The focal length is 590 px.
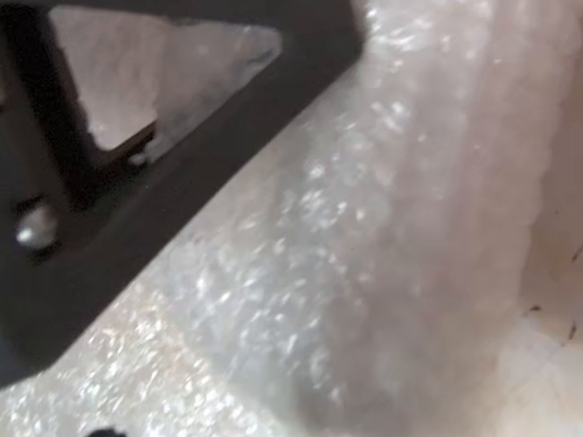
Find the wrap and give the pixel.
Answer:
(432, 35)

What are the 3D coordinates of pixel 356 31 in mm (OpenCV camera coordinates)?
(13, -34, 111)

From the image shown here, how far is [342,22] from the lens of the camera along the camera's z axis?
10.8 cm

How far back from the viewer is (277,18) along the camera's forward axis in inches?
4.12

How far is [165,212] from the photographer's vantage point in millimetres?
106

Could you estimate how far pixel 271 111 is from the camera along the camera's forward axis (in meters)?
0.110

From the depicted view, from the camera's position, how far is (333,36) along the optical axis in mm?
109

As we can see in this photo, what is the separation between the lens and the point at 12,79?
0.095 m

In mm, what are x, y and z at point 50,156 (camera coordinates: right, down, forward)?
(-39, -10, 101)

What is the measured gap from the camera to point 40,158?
0.323 feet

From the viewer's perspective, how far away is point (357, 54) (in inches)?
4.45
